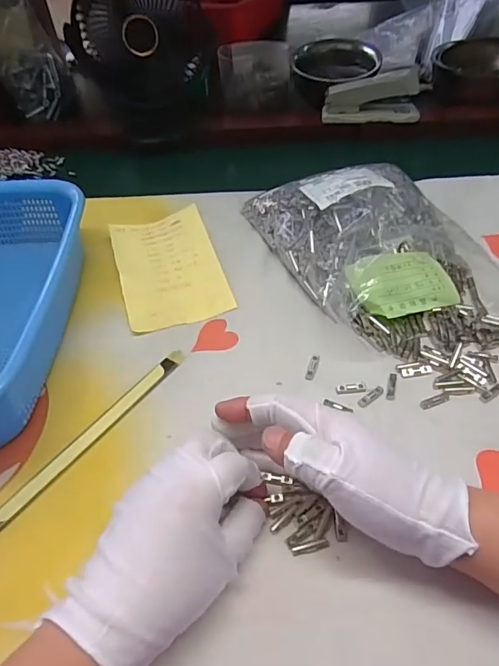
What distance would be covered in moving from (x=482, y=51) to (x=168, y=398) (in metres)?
0.68

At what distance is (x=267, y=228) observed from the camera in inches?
19.03

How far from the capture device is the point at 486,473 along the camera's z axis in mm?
315

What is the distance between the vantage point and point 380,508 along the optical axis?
0.769 ft

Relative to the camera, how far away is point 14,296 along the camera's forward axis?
1.498 feet

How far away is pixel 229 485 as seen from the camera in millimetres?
267

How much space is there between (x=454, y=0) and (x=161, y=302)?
0.65 metres

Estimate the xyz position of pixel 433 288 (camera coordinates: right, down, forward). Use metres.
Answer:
(0.166, -0.040, 0.415)

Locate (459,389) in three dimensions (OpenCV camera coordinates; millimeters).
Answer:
(164, 45, 359)

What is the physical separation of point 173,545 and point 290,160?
29.77 inches

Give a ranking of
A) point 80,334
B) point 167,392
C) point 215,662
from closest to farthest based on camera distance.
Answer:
point 215,662
point 167,392
point 80,334

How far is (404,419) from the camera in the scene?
13.72 inches

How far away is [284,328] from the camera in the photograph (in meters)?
0.41

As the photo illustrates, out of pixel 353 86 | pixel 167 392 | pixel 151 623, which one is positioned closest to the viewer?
pixel 151 623

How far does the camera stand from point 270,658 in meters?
0.25

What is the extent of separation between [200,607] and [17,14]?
78.0 cm

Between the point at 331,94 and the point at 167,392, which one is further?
the point at 331,94

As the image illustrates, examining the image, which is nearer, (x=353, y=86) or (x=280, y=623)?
(x=280, y=623)

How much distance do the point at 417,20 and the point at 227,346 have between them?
700mm

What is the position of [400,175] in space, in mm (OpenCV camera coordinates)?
(162, -169, 494)

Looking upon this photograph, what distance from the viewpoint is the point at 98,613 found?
0.737 feet

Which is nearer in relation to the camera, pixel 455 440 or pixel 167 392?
pixel 455 440

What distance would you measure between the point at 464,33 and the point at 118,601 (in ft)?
2.72
